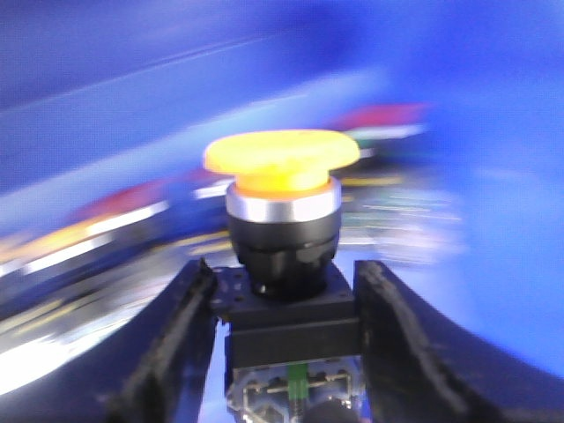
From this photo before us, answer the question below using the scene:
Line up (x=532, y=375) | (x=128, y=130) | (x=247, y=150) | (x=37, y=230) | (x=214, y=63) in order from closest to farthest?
(x=532, y=375) → (x=247, y=150) → (x=37, y=230) → (x=128, y=130) → (x=214, y=63)

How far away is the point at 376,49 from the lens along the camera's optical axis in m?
0.277

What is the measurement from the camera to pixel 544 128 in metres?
0.202

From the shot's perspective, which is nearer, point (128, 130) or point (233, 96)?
point (128, 130)

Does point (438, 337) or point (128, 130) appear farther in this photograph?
point (128, 130)

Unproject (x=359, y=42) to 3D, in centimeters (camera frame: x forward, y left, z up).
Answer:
(28.8, -5.1, 9.9)

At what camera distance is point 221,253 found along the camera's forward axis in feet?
0.861

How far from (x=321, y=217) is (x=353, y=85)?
231 mm

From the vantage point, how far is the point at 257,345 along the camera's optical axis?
0.096 meters

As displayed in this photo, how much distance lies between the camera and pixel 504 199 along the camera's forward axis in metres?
0.237

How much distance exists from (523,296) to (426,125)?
11.5 centimetres

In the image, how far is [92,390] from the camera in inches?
2.29

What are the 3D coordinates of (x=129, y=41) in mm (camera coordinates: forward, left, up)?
(258, 90, 89)

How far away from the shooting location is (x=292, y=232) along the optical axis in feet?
0.306

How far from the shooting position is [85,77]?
0.261 m

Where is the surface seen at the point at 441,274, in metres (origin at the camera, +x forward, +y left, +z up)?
(0.296, -0.108, -0.056)

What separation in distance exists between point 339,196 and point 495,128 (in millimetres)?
159

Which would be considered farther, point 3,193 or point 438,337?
point 3,193

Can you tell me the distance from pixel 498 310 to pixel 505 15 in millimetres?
177

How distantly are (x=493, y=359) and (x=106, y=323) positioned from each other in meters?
0.220

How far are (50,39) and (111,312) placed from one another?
0.147 m

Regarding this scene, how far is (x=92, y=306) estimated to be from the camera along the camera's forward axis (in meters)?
0.239

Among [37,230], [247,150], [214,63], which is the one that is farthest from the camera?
[214,63]
